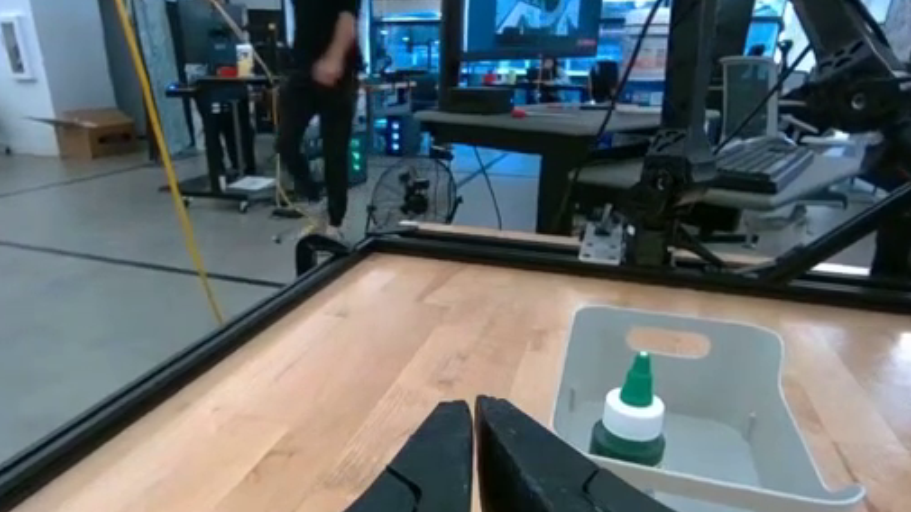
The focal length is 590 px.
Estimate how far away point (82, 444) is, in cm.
40.0
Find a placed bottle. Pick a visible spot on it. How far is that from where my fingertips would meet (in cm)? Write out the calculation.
Where the fingertips would meet: at (468, 412), depth ≈ 11.0 cm
Placed bottle: at (628, 438), depth ≈ 28.0 cm
Forward = object depth − fingertip depth = 28.0 − 11.0 = 17.0 cm
Right of the fingertips ≈ 9.3 cm
Down from the fingertips ≈ 4.3 cm
Distance = √(forward² + right² + down²) = √(17.0² + 9.3² + 4.3²) = 19.8 cm
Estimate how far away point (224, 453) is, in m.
0.404
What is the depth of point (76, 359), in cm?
215.0
